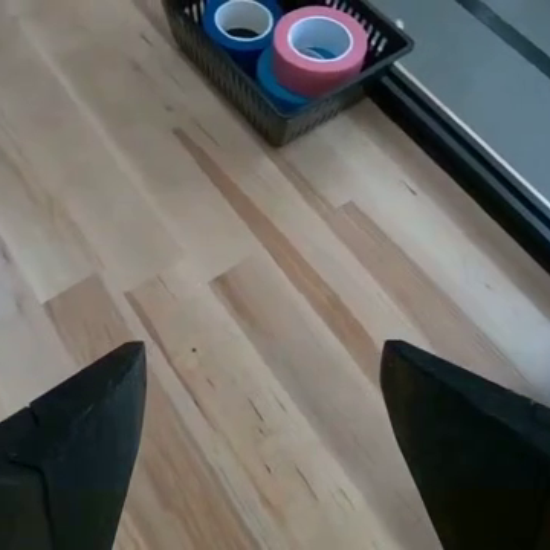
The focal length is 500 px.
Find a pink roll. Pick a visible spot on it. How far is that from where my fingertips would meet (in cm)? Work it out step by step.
Where the fingertips would meet: at (271, 359), depth ≈ 10.9 cm
Pink roll: at (318, 35), depth ≈ 33.1 cm
Ahead = object depth - fingertip depth = 33.1 - 10.9 = 22.2 cm
Right of the fingertips ≈ 5.3 cm
Down from the fingertips ≈ -17.9 cm
Total distance = sqrt(ahead^2 + right^2 + down^2) = sqrt(22.2^2 + 5.3^2 + (-17.9)^2) = 29.0 cm
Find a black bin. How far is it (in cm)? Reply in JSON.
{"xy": [278, 124], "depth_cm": 31.7}
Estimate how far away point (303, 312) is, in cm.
30.0
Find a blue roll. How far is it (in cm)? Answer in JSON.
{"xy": [237, 38], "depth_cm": 35.1}
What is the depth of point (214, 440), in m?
0.27
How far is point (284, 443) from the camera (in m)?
0.27
